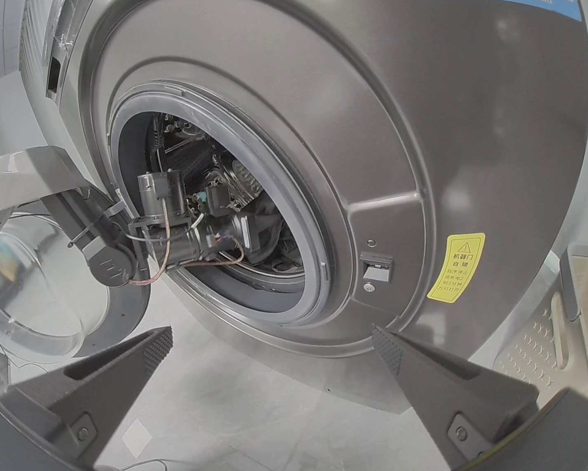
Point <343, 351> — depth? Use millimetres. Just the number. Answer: 243
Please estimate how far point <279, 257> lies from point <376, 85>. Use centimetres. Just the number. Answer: 31.8
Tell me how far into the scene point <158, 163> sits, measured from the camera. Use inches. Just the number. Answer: 11.5
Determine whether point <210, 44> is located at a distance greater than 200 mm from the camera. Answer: Nope
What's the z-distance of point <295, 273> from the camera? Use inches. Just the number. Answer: 13.1
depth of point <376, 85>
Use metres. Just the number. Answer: 0.071
